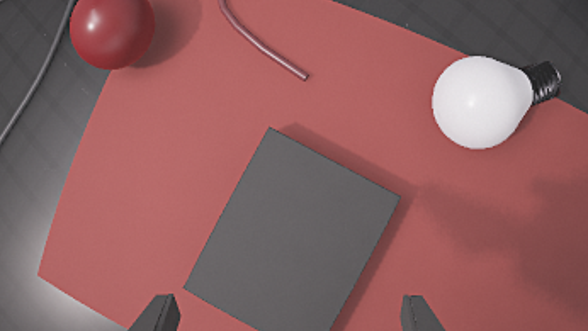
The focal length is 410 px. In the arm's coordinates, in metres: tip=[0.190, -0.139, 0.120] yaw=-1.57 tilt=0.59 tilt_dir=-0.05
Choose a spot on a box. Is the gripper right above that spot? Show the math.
Box: pixel (291, 243)
Going straight down, the gripper lands at: (296, 254)
Error right in the image ≈ -0.003 m
Error up in the image ≈ 0.006 m
Image right, in the arm's axes = (cos(yaw), sin(yaw)) = (cos(-1.57), sin(-1.57)) = (0.001, -1.000)
Image up, in the arm's axes = (-sin(yaw), cos(yaw)) = (1.000, 0.001)
Move = error right × image right + error up × image up = -0.003 × (0.001, -1.000) + 0.006 × (1.000, 0.001) = (0.006, 0.003) m
Target = tip + move = (0.190, -0.139) + (0.006, 0.003) = (0.196, -0.136) m
Distance to move = √(0.006² + 0.003²) = 0.007 m
Lined up (within 0.02 m)? 0.007 < 0.02, so yes
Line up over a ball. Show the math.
Ball: pixel (113, 26)
Going straight down, the gripper lands at: (296, 254)
Error right in the image ≈ -0.105 m
Error up in the image ≈ 0.126 m
Image right, in the arm's axes = (cos(yaw), sin(yaw)) = (cos(-1.57), sin(-1.57)) = (0.001, -1.000)
Image up, in the arm's axes = (-sin(yaw), cos(yaw)) = (1.000, 0.001)
Move = error right × image right + error up × image up = -0.105 × (0.001, -1.000) + 0.126 × (1.000, 0.001) = (0.126, 0.105) m
Target = tip + move = (0.190, -0.139) + (0.126, 0.105) = (0.316, -0.034) m
Distance to move = √(0.126² + 0.105²) = 0.164 m
Lined up before moving (within 0.02 m)? 0.164 ≥ 0.02, so no
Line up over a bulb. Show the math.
Bulb: pixel (490, 99)
Going straight down, the gripper lands at: (296, 254)
Error right in the image ≈ 0.104 m
Error up in the image ≈ 0.081 m
Image right, in the arm's axes = (cos(yaw), sin(yaw)) = (cos(-1.57), sin(-1.57)) = (0.001, -1.000)
Image up, in the arm's axes = (-sin(yaw), cos(yaw)) = (1.000, 0.001)
Move = error right × image right + error up × image up = 0.104 × (0.001, -1.000) + 0.081 × (1.000, 0.001) = (0.081, -0.104) m
Target = tip + move = (0.190, -0.139) + (0.081, -0.104) = (0.271, -0.243) m
Distance to move = √(0.081² + (-0.104)²) = 0.132 m
Lined up before moving (within 0.02 m)? 0.132 ≥ 0.02, so no
